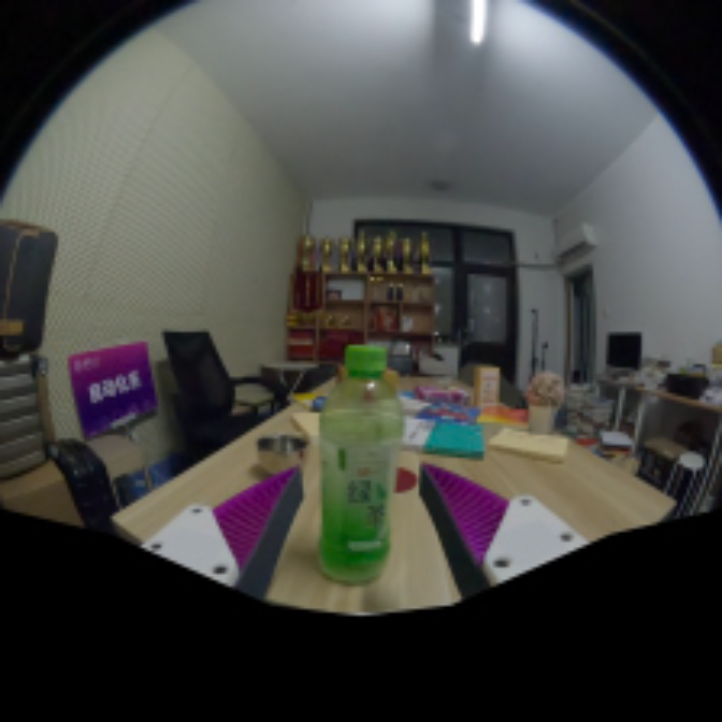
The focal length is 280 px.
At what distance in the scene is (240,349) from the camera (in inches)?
91.94

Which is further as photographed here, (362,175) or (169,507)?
(362,175)

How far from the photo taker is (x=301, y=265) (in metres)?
3.404

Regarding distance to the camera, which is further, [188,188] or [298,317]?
[298,317]

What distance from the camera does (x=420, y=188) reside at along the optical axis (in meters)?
3.087

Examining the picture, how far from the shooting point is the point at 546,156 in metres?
1.750

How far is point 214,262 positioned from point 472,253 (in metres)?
3.103

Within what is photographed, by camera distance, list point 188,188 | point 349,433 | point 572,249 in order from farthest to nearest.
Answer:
point 572,249
point 188,188
point 349,433

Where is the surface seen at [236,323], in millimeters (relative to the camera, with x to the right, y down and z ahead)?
(-1086, -306, 2252)

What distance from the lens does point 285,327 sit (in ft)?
10.780

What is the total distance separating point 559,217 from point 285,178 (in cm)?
374.2

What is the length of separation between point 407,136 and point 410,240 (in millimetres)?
1580

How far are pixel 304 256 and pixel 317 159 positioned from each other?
4.215ft

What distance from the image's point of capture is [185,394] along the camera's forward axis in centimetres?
118.4

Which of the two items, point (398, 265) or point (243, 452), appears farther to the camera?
point (398, 265)

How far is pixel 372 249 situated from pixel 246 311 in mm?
1773

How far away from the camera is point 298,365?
287.9 centimetres

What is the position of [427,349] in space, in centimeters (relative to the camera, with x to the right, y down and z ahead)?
(77.8, -11.8, 335.7)

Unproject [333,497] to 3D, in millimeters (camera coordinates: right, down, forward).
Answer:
(-21, 100, 185)

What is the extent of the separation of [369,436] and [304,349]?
3.272m

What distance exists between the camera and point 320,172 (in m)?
2.776

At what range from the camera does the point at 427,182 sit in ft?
9.546

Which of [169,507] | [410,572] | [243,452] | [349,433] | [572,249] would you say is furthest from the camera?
[572,249]
